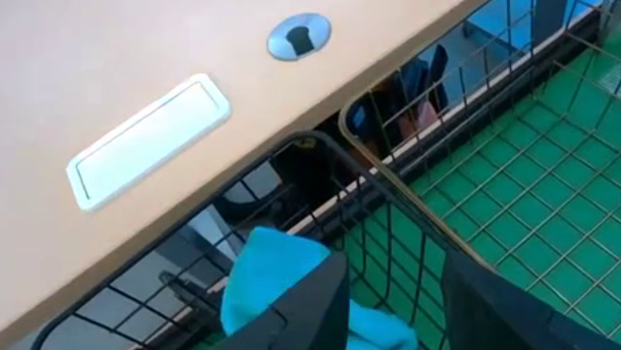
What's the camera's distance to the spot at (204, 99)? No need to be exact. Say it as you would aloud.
twenty inches
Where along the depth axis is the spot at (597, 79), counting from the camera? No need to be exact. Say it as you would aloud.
fifteen inches
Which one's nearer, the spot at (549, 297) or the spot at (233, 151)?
the spot at (549, 297)
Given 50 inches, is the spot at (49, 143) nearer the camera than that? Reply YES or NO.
YES
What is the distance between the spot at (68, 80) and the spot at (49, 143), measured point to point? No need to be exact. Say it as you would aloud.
four inches
